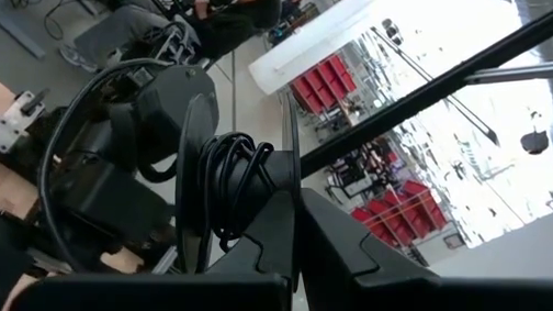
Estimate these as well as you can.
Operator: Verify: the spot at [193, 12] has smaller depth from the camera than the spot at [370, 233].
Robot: no
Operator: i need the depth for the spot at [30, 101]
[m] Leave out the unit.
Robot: 0.756
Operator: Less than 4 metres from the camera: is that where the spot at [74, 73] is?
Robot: yes
